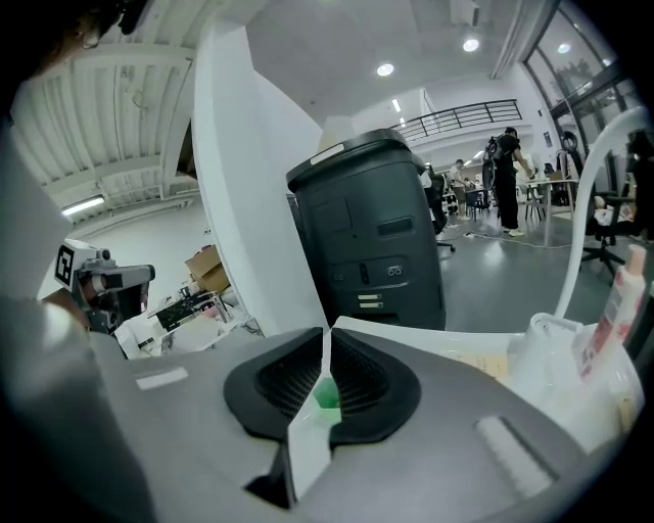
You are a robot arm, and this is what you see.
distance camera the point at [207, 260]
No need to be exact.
133 centimetres or so.

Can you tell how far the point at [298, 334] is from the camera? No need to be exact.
The camera is 10 centimetres from the point at [298, 334].

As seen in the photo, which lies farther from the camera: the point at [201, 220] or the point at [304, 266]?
Probably the point at [201, 220].

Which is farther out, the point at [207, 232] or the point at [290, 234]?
The point at [207, 232] is further away.

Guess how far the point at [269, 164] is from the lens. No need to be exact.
It's about 54 centimetres away.

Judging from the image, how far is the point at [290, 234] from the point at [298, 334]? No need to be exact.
About 54 centimetres.

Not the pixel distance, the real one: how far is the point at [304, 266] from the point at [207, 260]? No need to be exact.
roughly 130 centimetres

